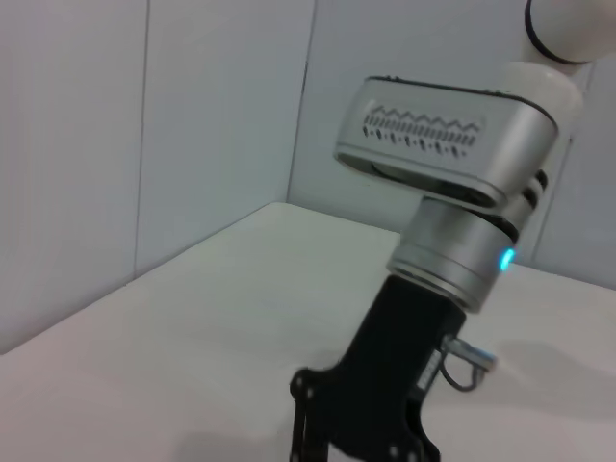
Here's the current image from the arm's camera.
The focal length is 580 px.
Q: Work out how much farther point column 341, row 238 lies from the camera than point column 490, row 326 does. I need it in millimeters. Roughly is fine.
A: It's 187mm farther away.
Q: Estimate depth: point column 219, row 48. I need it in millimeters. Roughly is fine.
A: The depth is 654mm.
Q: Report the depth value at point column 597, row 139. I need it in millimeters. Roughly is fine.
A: 794mm, roughly.
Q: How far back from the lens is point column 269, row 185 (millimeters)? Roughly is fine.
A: It's about 912mm away.
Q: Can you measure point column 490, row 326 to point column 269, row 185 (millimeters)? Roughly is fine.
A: Around 402mm, point to point.
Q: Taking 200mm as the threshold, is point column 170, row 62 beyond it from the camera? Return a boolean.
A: True
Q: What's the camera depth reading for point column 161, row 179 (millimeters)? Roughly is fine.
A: It's 627mm away.
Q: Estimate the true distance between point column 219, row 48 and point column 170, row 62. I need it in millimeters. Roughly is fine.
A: Straight line: 91mm.
